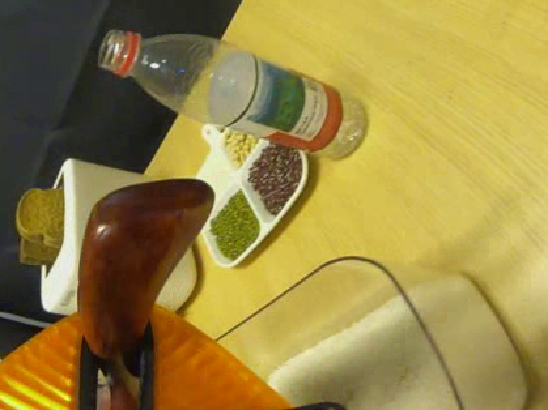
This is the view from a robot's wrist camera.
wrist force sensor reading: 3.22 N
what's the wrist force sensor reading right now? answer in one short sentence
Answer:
the wrist force sensor reads 3.22 N.
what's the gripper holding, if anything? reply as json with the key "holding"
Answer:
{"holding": "a glossy reddish-brown object"}
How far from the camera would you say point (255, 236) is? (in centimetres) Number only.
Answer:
44.5
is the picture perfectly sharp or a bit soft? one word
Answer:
soft
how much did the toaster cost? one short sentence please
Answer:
i can't tell what it cost from a photo.
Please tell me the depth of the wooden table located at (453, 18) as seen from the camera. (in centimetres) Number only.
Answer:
29.8
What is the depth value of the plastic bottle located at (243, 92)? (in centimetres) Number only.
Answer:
27.9
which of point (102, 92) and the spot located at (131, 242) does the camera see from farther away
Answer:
point (102, 92)
